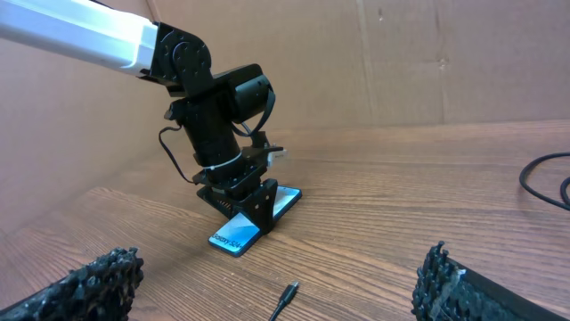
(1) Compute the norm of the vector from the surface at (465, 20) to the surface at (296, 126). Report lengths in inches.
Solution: Approximately 17.5 in.
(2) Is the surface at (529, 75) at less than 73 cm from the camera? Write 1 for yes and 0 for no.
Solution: 1
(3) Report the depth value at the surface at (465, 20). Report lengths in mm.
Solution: 480 mm, roughly.
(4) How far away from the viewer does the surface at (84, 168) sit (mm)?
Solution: Looks like 879 mm.
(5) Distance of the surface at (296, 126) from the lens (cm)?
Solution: It's roughly 80.5 cm from the lens.
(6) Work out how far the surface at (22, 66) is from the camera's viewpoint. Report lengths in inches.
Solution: Maybe 30.5 in.
